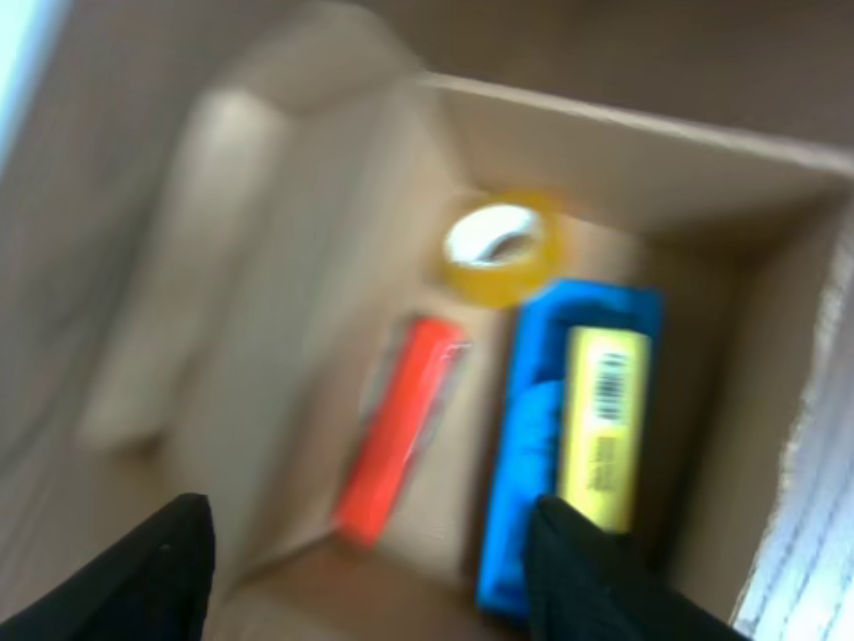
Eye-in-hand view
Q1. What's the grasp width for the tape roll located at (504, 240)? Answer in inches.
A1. 2.0 inches.

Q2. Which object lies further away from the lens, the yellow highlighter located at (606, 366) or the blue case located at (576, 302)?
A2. The blue case.

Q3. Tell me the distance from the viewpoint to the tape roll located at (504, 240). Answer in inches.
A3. 10.0 inches.

